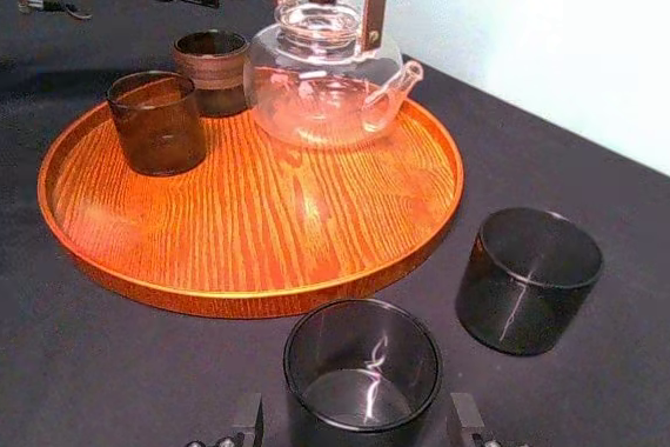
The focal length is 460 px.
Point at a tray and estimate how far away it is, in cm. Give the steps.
Position in the image: (275, 228)
Endpoints: (41, 211), (455, 208)
Apparent size = √((455 − 41)² + (211 − 208)²) = 414 px
Actual size ≈ 28.2 cm
Depth = focal length × actual size ÷ apparent size = 460 × 28.2 ÷ 414 = 31.3 cm
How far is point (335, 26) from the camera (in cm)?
36.0
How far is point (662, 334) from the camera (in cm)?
27.7
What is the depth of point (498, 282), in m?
0.237
